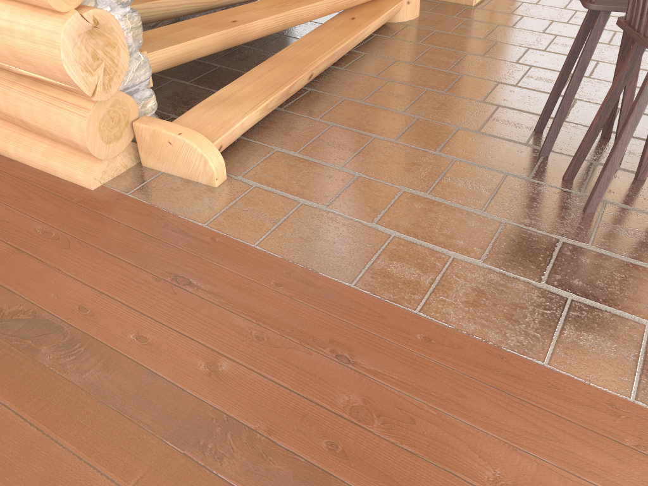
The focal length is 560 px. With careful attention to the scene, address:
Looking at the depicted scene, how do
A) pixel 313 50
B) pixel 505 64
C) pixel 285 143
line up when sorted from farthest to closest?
pixel 505 64
pixel 313 50
pixel 285 143

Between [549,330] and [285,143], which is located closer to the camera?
[549,330]

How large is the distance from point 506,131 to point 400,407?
220 centimetres

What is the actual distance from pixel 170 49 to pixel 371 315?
206cm

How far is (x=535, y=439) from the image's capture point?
6.04 feet

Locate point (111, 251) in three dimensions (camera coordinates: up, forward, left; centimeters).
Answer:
(-4, 257, 97)

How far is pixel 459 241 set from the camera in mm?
2645

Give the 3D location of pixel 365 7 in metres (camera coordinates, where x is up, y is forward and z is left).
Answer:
(2.01, 4.81, -0.36)

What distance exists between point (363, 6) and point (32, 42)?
3057 millimetres

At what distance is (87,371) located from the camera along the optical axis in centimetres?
204

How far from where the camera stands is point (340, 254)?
101 inches

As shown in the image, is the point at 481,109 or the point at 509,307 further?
the point at 481,109

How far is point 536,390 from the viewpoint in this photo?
78.4 inches

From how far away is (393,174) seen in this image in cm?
310

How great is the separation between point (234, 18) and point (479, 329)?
2727 millimetres

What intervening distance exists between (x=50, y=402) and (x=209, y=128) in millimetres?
1683

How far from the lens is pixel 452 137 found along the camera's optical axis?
11.3 ft

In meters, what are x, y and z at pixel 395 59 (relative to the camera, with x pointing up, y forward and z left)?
(1.45, 4.43, -0.57)

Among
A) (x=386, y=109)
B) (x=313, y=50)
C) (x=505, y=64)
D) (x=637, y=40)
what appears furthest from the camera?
(x=505, y=64)

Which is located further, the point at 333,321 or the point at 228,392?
the point at 333,321

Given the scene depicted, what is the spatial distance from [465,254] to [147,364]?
145 cm

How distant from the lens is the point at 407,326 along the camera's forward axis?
2.22 m

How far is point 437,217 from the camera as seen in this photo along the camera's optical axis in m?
2.79
